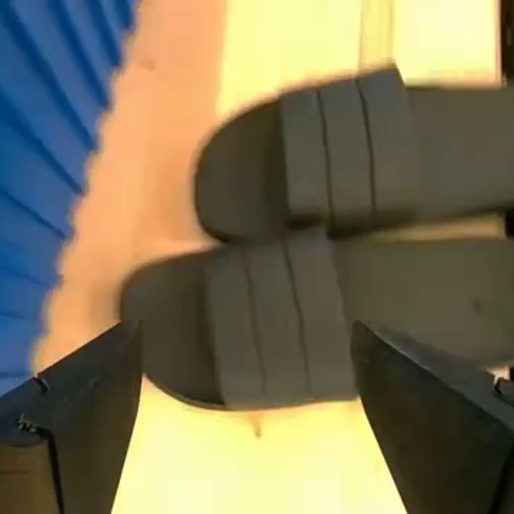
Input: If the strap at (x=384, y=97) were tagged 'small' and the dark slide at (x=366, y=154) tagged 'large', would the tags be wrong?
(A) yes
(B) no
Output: (B)
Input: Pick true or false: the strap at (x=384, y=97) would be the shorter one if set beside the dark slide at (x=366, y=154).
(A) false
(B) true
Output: (B)
